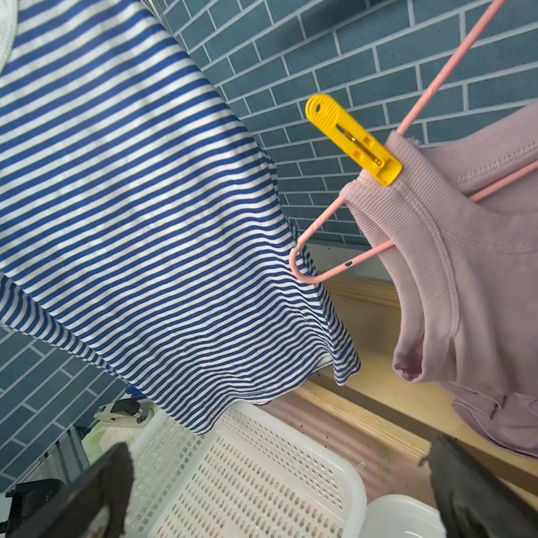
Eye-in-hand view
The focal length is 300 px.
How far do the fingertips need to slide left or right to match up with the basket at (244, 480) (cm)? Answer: 4.8 to the left
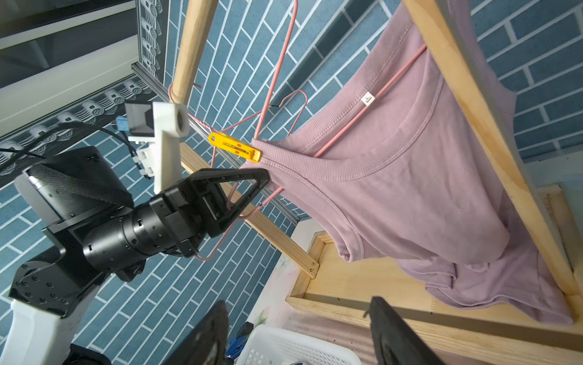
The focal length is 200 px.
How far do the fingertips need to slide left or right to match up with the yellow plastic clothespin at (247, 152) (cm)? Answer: 5.1 to the left
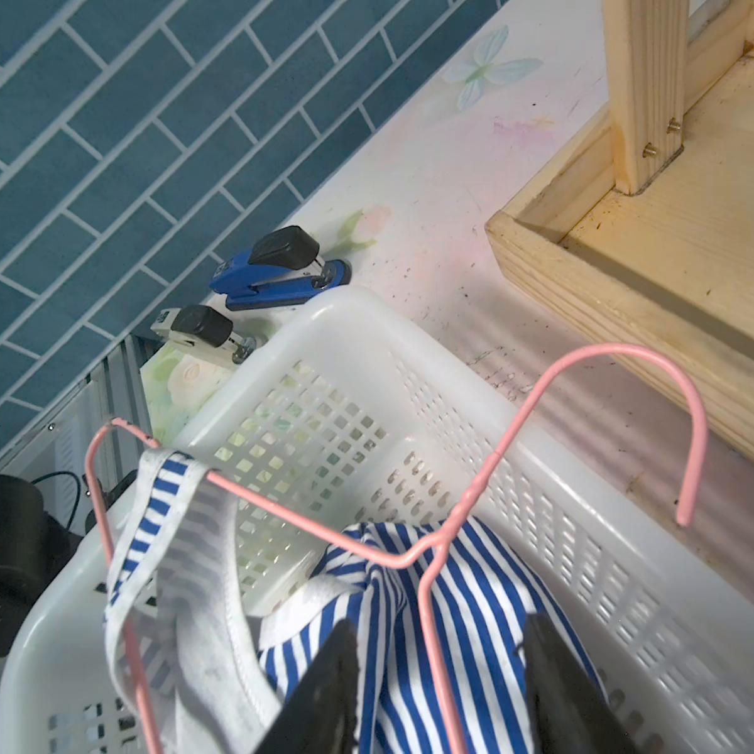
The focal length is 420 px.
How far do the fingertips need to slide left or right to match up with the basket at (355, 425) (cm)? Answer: 4.8 to the left
